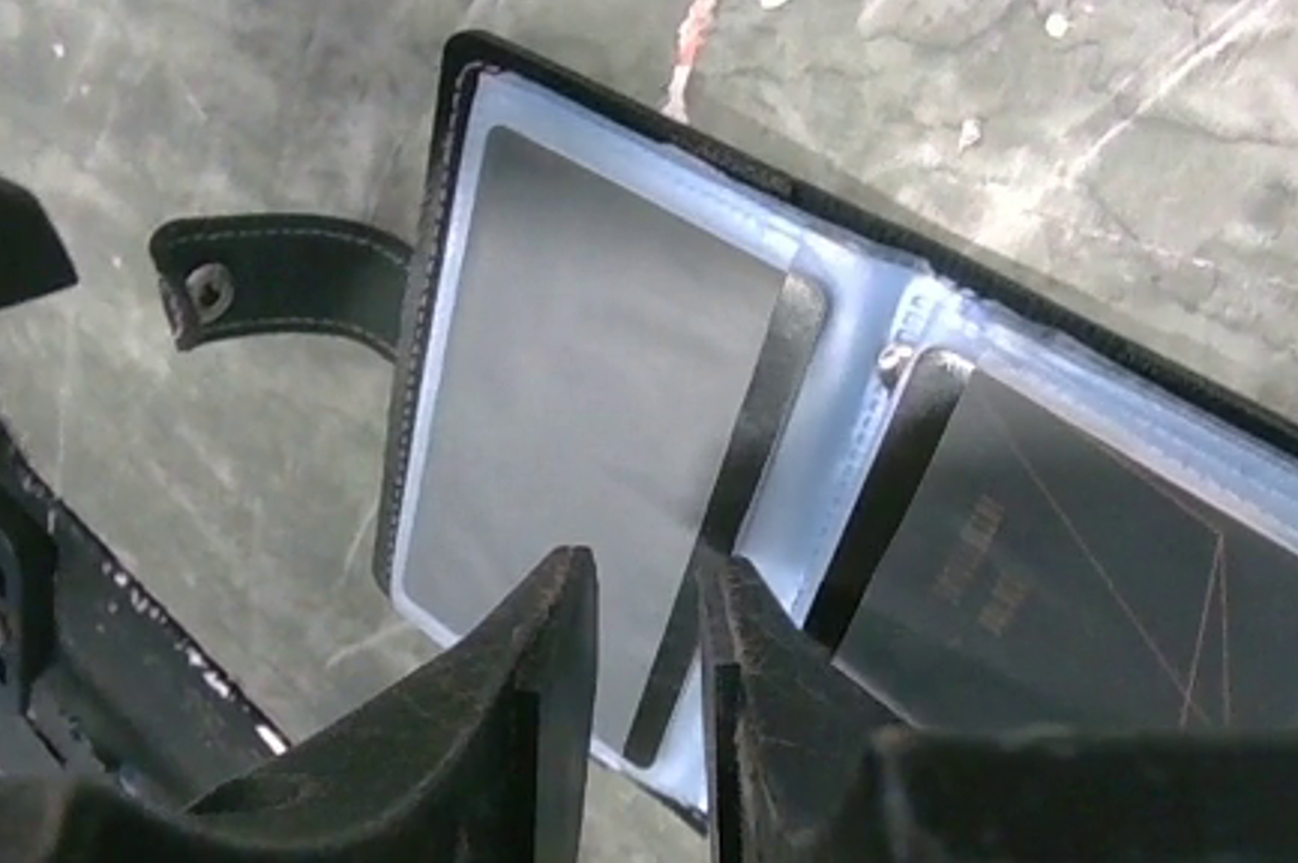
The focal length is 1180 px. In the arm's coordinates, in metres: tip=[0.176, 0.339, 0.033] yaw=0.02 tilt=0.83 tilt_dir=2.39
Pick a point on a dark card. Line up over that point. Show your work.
Dark card: pixel (1026, 579)
Where the gripper would land: (730, 529)
Gap right in the image ≈ 0.040 m
Gap up in the image ≈ 0.005 m, after correcting for the viewing angle (in raw pixels, the point is below the landing spot)
Image right, in the arm's axes = (cos(yaw), sin(yaw)) = (cos(0.02), sin(0.02)) = (1.000, 0.020)
Image up, in the arm's axes = (-sin(yaw), cos(yaw)) = (-0.020, 1.000)
Move = gap right × image right + gap up × image up = 0.040 × (1.000, 0.020) + 0.005 × (-0.020, 1.000) = (0.040, 0.006) m
New position = tip + move = (0.176, 0.339) + (0.040, 0.006) = (0.216, 0.345) m
Distance to move = √(0.040² + 0.006²) = 0.040 m
Lined up before moving (within 0.02 m)? 0.040 ≥ 0.02, so no
